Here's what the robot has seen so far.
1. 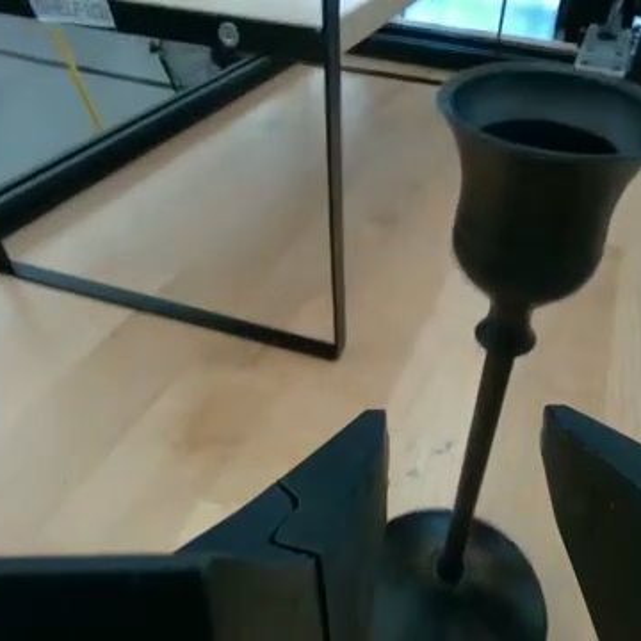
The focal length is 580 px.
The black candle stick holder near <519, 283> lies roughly 0.033 m from the fingertips.
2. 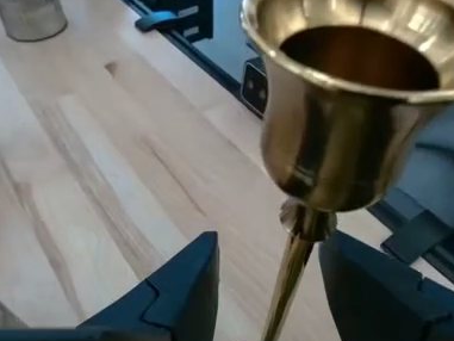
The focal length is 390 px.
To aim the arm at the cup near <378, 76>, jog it 0.019 m right and 0.048 m up.
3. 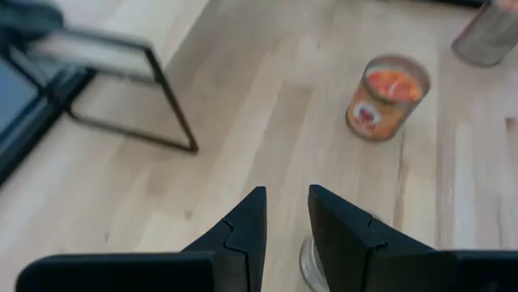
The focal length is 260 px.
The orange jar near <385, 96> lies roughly 0.242 m from the fingertips.
